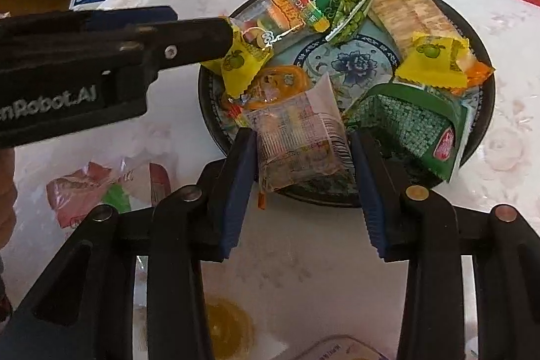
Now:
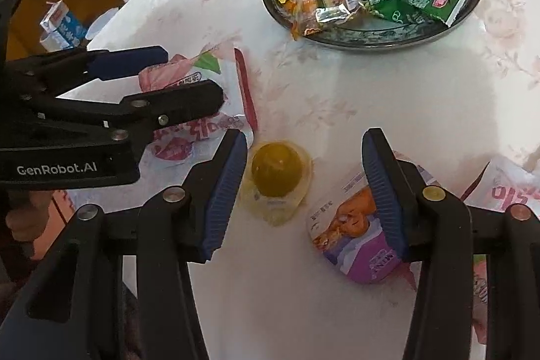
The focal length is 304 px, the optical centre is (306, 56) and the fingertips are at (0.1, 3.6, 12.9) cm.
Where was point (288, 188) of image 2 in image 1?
[224, 355]
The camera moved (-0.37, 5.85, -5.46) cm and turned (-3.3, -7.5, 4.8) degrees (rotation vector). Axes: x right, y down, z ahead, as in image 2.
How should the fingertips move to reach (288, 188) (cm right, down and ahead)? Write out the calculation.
Match in image 1: (224, 355)
Lens distortion: too large to triangulate
Estimated depth ≈ 14.1 cm
Right of the camera ≈ -0.9 cm
Down from the camera ≈ 6.5 cm
Offset = (right, down, depth) - fingertips = (-0.9, 6.5, 14.1) - (0.1, 3.6, 12.9) = (-1.0, 2.9, 1.2) cm
If I closed now, would that point be between the fingertips? no
